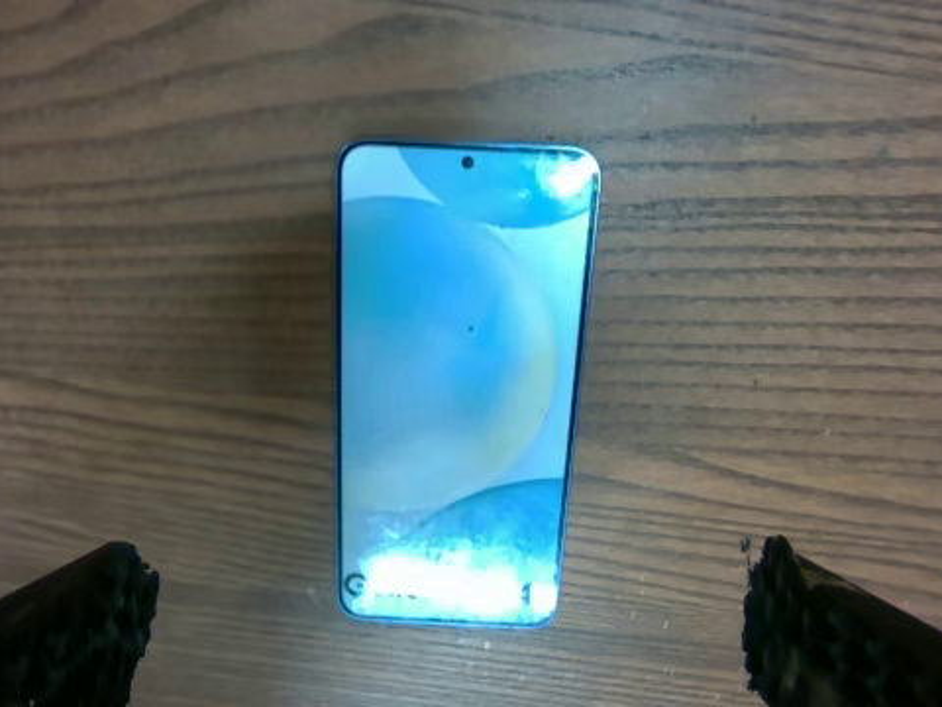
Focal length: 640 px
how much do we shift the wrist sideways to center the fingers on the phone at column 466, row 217 right 0.3 centimeters
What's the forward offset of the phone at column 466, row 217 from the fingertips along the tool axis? 11.0 centimeters
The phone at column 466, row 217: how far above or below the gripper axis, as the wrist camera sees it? up 2.7 centimeters
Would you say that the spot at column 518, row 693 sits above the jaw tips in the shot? no
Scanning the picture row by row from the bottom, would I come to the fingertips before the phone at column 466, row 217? yes
